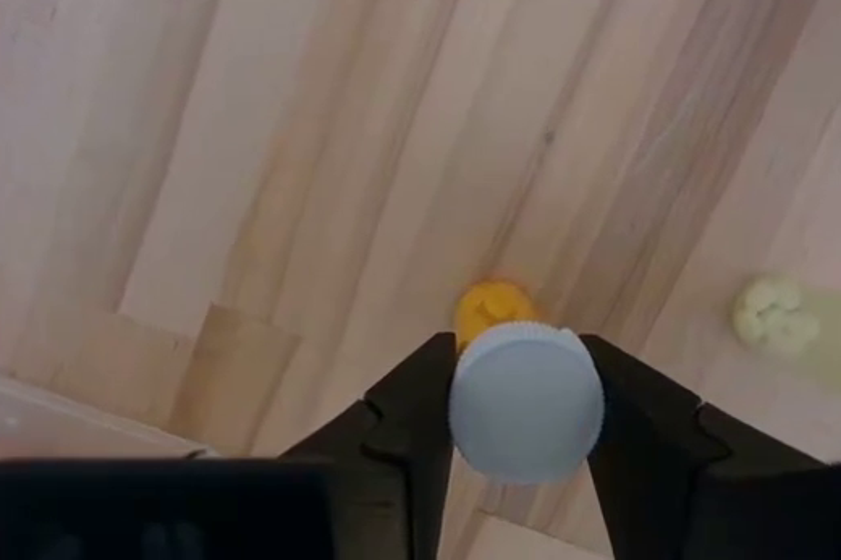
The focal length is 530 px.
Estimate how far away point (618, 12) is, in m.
0.13
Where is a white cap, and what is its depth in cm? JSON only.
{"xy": [526, 397], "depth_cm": 8.1}
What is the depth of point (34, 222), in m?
0.13
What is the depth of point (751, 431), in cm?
6.7
